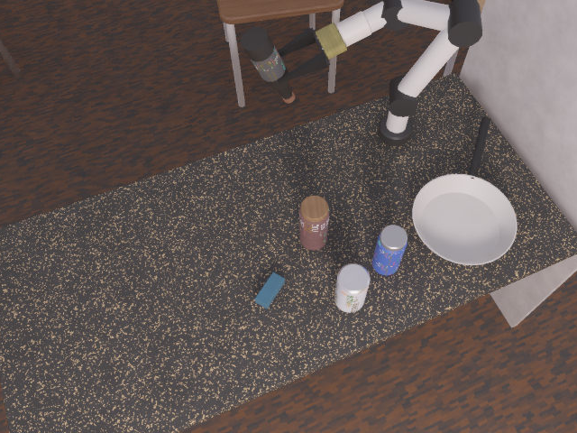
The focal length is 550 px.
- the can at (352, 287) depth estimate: 1.1 m
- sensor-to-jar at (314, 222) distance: 1.1 m
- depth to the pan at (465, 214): 1.3 m
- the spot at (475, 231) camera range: 1.3 m
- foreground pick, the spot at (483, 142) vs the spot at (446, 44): the spot at (446, 44)
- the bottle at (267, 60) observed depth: 1.2 m
